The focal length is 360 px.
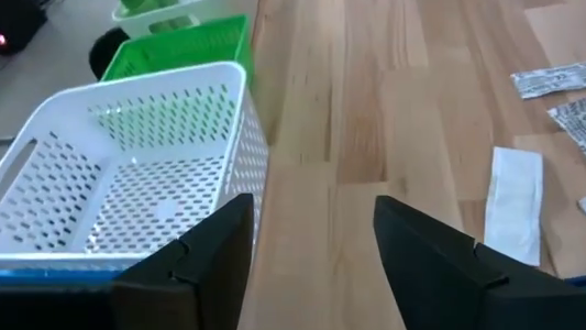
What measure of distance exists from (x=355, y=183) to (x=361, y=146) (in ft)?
0.113

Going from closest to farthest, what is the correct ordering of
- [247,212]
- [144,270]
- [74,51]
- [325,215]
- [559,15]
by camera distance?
[144,270], [247,212], [325,215], [559,15], [74,51]

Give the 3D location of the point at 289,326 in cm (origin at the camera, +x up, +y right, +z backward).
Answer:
(-10.1, -0.2, -22.6)

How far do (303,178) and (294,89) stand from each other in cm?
10.5

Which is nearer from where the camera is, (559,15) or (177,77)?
(177,77)

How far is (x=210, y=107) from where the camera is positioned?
28.9 cm

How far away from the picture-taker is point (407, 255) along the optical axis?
0.085 metres

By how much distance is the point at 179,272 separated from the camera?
0.203ft

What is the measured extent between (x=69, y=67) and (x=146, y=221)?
102.64 inches

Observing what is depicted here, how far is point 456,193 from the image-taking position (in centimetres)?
24.6

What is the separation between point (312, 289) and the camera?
23.5cm

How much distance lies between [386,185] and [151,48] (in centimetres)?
29.1

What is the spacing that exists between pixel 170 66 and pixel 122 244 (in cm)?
20.7

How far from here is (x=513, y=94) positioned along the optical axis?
0.278m

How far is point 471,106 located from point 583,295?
0.271 metres

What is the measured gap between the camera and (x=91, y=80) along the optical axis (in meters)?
2.196

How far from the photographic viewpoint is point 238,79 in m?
0.255

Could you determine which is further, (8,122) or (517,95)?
(8,122)

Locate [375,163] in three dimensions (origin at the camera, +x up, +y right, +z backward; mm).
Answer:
(1, 63, -277)

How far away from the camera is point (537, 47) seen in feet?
0.978

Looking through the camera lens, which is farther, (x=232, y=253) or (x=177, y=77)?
(x=177, y=77)

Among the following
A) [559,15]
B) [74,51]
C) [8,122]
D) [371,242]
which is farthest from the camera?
[74,51]

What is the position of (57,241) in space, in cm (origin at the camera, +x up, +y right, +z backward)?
(-6.4, -19.8, -29.4)
